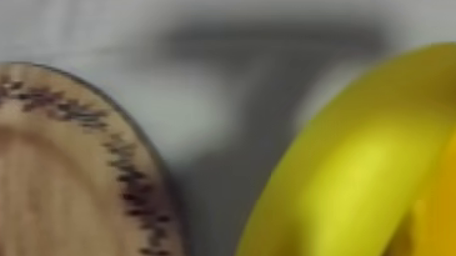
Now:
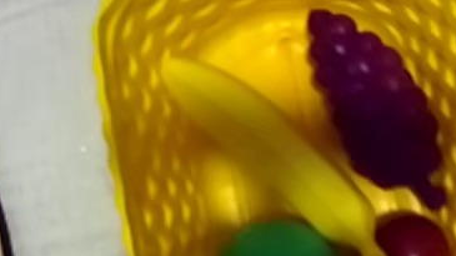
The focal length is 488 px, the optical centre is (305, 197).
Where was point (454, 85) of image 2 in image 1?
out of view
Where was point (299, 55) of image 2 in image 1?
out of view
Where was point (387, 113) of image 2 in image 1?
out of view
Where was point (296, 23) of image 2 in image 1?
out of view
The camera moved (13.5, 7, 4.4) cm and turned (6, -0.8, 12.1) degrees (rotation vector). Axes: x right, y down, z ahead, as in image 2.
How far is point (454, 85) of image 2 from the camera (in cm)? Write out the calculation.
In image 1: out of view, so can't triangulate
Depth ≈ 25.3 cm
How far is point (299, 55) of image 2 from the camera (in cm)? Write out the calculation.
In image 1: out of view, so can't triangulate
Depth ≈ 29.0 cm
